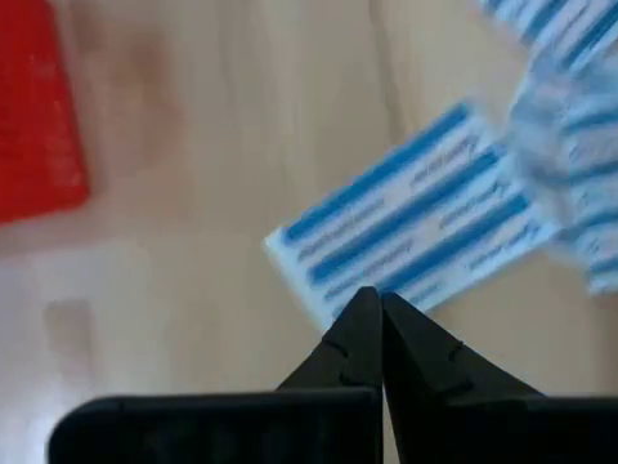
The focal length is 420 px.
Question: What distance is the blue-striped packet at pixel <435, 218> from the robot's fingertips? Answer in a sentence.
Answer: Measured from the fingertips, the blue-striped packet at pixel <435, 218> is 50mm away.

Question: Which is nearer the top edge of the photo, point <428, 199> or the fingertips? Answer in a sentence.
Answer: Point <428, 199> is closer to the top edge than the fingertips.

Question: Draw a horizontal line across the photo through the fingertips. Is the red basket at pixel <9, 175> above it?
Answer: Yes.

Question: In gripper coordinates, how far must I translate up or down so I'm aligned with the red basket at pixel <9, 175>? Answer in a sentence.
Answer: In gripper coordinates, the vertical correction needed to align with the red basket at pixel <9, 175> is 28mm up.

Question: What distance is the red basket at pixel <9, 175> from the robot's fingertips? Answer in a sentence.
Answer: Measured from the fingertips, the red basket is 125mm away.

